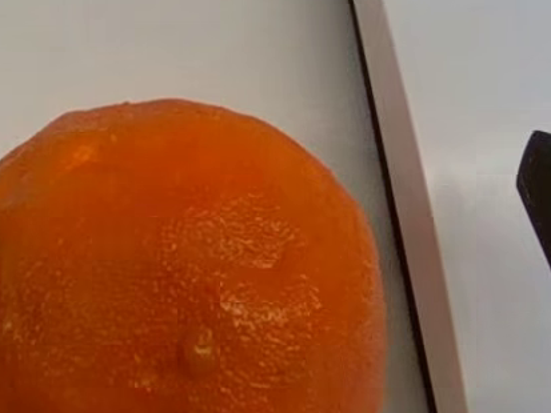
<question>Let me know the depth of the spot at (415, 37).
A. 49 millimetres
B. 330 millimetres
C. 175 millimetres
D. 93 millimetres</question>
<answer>C</answer>
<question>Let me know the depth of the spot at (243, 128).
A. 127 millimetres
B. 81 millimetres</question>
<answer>A</answer>
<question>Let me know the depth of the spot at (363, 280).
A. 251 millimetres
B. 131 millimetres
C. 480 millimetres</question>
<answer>B</answer>
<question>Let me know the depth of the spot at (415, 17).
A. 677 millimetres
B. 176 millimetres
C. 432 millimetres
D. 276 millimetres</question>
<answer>B</answer>
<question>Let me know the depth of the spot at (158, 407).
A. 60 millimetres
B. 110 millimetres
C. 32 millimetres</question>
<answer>B</answer>
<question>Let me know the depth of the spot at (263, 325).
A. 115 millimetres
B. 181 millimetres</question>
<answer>A</answer>
